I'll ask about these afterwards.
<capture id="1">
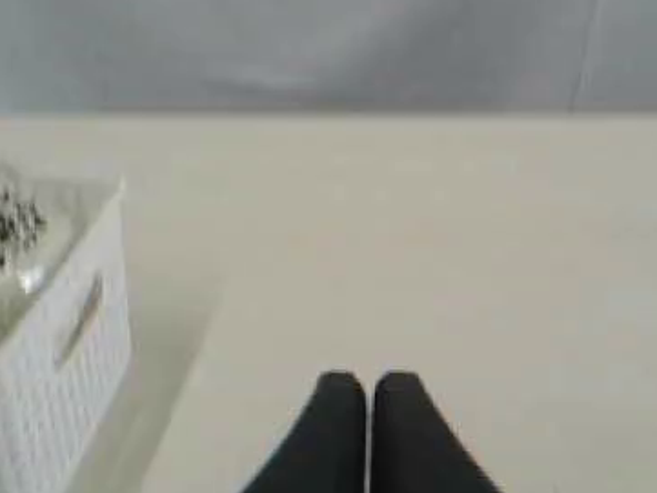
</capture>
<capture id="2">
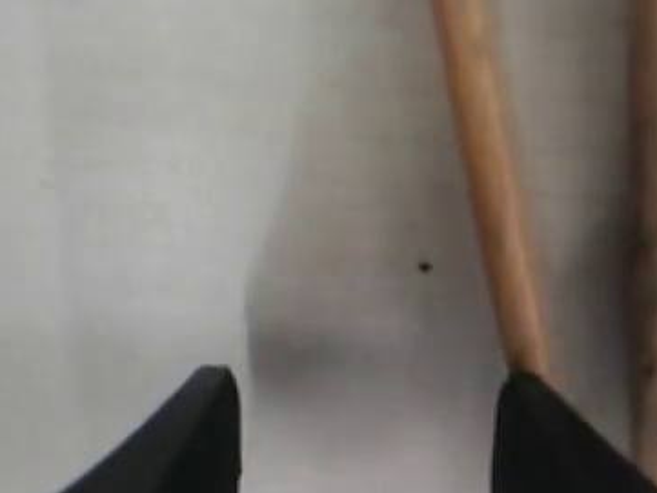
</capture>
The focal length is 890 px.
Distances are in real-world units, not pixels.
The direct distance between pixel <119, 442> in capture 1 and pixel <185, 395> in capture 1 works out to 4 centimeters.
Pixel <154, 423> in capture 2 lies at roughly 10 centimeters from the camera.
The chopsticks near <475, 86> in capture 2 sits 10 centimeters from the camera.
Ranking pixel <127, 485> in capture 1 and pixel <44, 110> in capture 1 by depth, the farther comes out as pixel <44, 110> in capture 1.
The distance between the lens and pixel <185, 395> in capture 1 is 44 centimeters.
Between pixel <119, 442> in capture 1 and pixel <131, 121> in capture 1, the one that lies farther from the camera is pixel <131, 121> in capture 1.
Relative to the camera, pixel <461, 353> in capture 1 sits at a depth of 45 centimeters.
